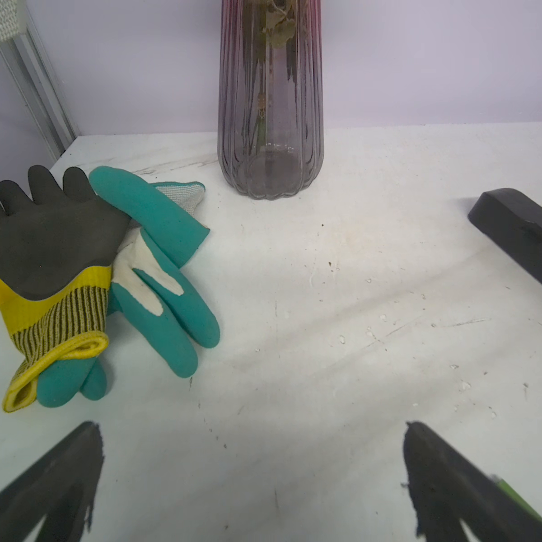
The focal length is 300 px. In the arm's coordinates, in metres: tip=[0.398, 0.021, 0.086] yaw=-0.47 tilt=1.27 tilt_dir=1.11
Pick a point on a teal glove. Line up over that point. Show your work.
Teal glove: pixel (156, 226)
Where the gripper would land: (264, 493)
Gap right in the image ≈ -0.070 m
Gap up in the image ≈ 0.138 m
Image right, in the arm's axes = (cos(yaw), sin(yaw)) = (cos(-0.47), sin(-0.47)) = (0.892, -0.453)
Image up, in the arm's axes = (-sin(yaw), cos(yaw)) = (0.453, 0.892)
Move = gap right × image right + gap up × image up = -0.070 × (0.892, -0.453) + 0.138 × (0.453, 0.892) = (0.000, 0.155) m
Target = tip + move = (0.398, 0.021) + (0.000, 0.155) = (0.398, 0.176) m
Length of the move = √(0.000² + 0.155²) = 0.155 m
Lined up before moving (within 0.02 m)? 0.155 ≥ 0.02, so no
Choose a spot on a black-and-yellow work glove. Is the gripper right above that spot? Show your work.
Black-and-yellow work glove: pixel (44, 243)
Where the gripper would land: (264, 493)
Gap right in the image ≈ -0.148 m
Gap up in the image ≈ 0.131 m
Image right, in the arm's axes = (cos(yaw), sin(yaw)) = (cos(-0.47), sin(-0.47)) = (0.892, -0.453)
Image up, in the arm's axes = (-sin(yaw), cos(yaw)) = (0.453, 0.892)
Move = gap right × image right + gap up × image up = -0.148 × (0.892, -0.453) + 0.131 × (0.453, 0.892) = (-0.073, 0.184) m
Target = tip + move = (0.398, 0.021) + (-0.073, 0.184) = (0.325, 0.205) m
Length of the move = √((-0.073)² + 0.184²) = 0.198 m
Lined up (within 0.02 m)? 0.198 ≥ 0.02, so no
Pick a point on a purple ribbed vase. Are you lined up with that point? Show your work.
Purple ribbed vase: pixel (270, 118)
Where the gripper would land: (264, 493)
Gap right in the image ≈ 0.014 m
Gap up in the image ≈ 0.218 m
Image right, in the arm's axes = (cos(yaw), sin(yaw)) = (cos(-0.47), sin(-0.47)) = (0.892, -0.453)
Image up, in the arm's axes = (-sin(yaw), cos(yaw)) = (0.453, 0.892)
Move = gap right × image right + gap up × image up = 0.014 × (0.892, -0.453) + 0.218 × (0.453, 0.892) = (0.111, 0.188) m
Target = tip + move = (0.398, 0.021) + (0.111, 0.188) = (0.509, 0.209) m
Length of the move = √(0.111² + 0.188²) = 0.218 m
Lined up (within 0.02 m)? 0.218 ≥ 0.02, so no
